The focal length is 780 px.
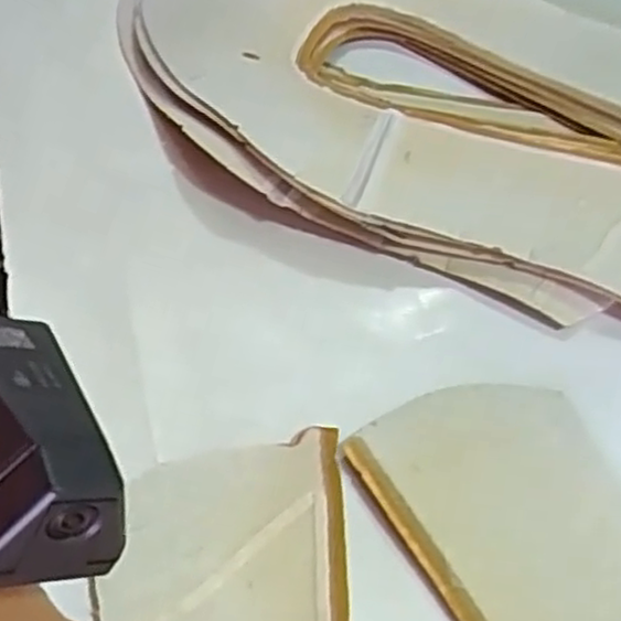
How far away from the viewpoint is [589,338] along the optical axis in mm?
304

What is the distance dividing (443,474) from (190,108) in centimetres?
19.8

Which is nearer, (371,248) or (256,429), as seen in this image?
(256,429)

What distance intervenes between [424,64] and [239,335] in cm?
19.7

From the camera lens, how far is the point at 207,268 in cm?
32.6

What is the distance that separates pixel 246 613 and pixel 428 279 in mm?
147

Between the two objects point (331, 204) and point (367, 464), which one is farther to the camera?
point (331, 204)

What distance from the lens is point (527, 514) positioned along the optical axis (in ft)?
0.843

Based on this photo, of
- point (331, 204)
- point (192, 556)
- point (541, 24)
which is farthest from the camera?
point (541, 24)

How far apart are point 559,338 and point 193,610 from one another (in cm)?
16.7

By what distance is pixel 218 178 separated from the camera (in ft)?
1.092

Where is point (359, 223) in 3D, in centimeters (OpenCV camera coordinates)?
(1.9, -3.5, 31.3)

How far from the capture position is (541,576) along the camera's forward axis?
0.246 meters

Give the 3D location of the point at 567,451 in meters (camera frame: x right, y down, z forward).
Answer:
(0.087, 0.048, 0.271)

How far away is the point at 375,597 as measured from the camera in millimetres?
241

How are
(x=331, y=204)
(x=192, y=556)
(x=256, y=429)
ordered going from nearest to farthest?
(x=192, y=556)
(x=256, y=429)
(x=331, y=204)

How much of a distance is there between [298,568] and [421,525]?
4.2 centimetres

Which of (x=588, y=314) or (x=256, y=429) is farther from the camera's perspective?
(x=588, y=314)

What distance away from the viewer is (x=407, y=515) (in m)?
0.255

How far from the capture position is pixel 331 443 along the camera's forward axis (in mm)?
267

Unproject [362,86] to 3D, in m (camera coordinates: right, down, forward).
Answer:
(0.025, -0.110, 0.384)

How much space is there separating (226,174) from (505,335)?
0.430 ft

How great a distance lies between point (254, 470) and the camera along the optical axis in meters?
0.263
